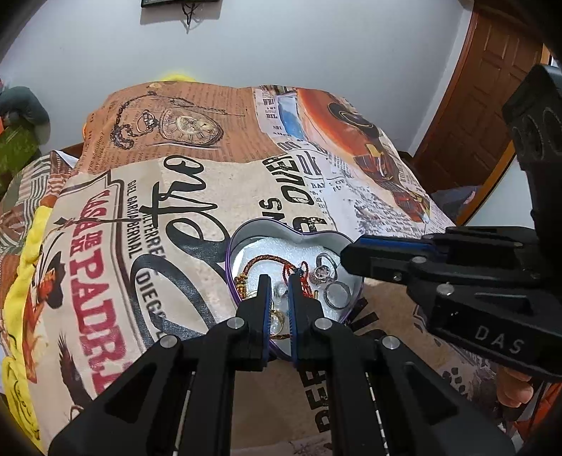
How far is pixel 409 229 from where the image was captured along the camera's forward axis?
0.25 meters

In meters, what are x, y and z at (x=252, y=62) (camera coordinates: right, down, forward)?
(-0.153, -0.899, 0.930)

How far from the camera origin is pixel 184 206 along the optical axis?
0.20 metres

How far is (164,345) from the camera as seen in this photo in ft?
0.20

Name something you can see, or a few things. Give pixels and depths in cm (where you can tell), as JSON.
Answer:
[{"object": "plain silver ring", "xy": [337, 295]}, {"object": "bed", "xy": [196, 211], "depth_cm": 19.3}, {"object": "smaller stone-set ring", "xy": [322, 272]}, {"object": "heart-shaped tin", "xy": [318, 234], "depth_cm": 16.9}, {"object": "red-and-brown cord bracelet", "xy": [267, 259]}]

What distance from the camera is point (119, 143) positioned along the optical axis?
10.60 inches

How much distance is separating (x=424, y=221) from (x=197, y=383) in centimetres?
34.8

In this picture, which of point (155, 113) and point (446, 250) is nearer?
point (446, 250)

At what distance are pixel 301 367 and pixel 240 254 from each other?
95 mm

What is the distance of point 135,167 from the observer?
24.6cm

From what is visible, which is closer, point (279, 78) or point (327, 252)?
point (327, 252)

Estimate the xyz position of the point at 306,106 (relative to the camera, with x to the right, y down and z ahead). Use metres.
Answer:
(0.070, -0.329, 0.525)

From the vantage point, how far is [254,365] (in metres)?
0.07

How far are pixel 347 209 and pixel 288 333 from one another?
0.526 feet

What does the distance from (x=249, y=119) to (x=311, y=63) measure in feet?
3.07

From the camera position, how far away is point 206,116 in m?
0.40

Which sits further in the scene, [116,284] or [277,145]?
[277,145]

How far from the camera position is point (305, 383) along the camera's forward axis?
12.3 cm
